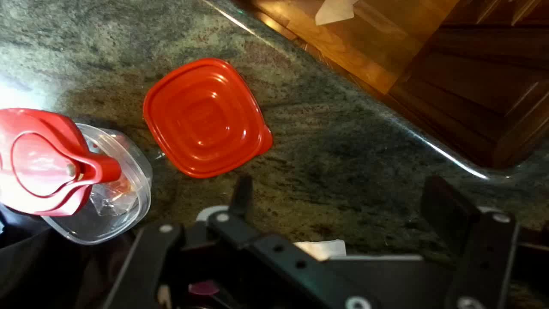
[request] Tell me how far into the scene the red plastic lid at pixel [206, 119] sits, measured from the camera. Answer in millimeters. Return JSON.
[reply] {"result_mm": 450}
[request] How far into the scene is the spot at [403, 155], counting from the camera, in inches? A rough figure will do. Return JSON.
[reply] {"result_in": 17}
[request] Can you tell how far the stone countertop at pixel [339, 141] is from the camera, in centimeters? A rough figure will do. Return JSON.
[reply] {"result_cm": 44}
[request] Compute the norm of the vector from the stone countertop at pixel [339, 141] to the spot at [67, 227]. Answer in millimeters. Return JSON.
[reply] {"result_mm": 402}
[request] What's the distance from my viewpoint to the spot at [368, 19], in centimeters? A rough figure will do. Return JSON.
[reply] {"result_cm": 124}
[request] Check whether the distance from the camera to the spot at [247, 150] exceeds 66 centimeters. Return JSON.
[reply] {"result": false}
